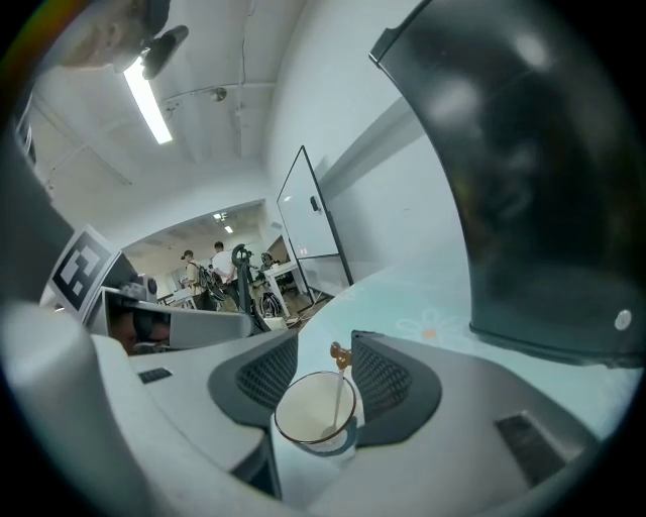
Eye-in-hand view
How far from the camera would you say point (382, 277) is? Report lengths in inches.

22.9 inches from the camera.

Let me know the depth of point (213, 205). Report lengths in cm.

About 233.7 centimeters from the camera.

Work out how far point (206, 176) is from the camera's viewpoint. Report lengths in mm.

2247 millimeters.

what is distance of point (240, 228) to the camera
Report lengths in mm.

It's about 4706 millimeters away.

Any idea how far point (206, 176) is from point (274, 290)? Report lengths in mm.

Roughly 2492 millimeters.

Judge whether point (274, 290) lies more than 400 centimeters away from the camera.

No.

